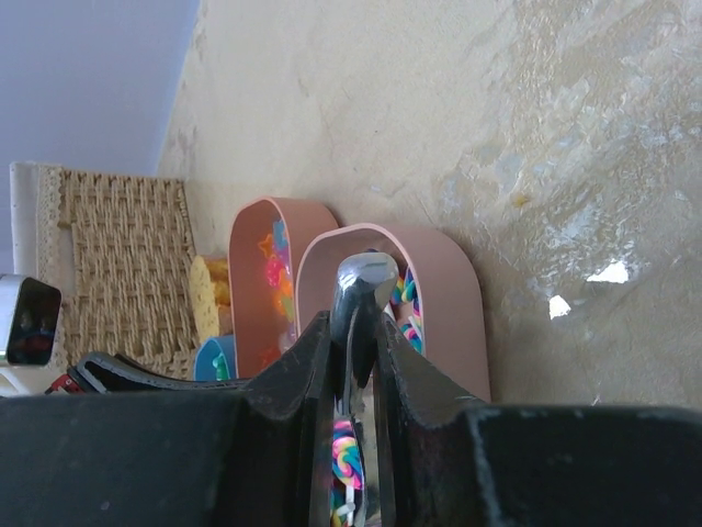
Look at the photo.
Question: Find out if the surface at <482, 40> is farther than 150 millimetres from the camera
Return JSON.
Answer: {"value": true}

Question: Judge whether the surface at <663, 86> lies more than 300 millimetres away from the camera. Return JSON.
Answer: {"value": false}

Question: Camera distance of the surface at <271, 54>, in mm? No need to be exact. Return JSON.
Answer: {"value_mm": 352}

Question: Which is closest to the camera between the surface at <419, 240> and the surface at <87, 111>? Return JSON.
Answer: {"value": "surface at <419, 240>"}

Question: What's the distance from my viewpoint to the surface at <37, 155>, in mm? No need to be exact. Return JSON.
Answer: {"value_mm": 618}

